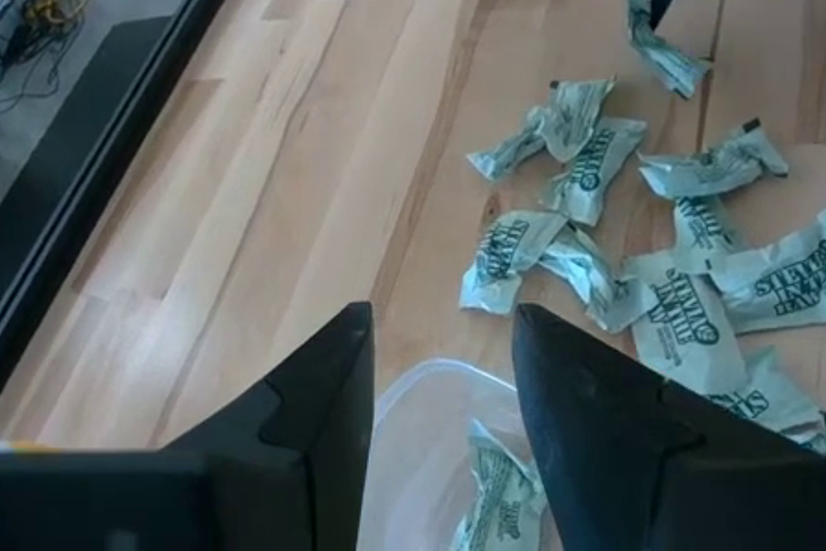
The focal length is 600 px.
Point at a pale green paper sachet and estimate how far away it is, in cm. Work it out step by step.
Pixel: (673, 65)
Edges: (629, 12), (696, 85)
Size in pixels = √((696 - 629)² + (85 - 12)²) = 99 px
True size ≈ 4.4 cm
Depth = focal length × true size / size in pixels = 600 × 4.4 / 99 = 26.7 cm
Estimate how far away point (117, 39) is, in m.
2.39
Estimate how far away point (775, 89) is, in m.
0.25
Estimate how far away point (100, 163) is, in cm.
41.0
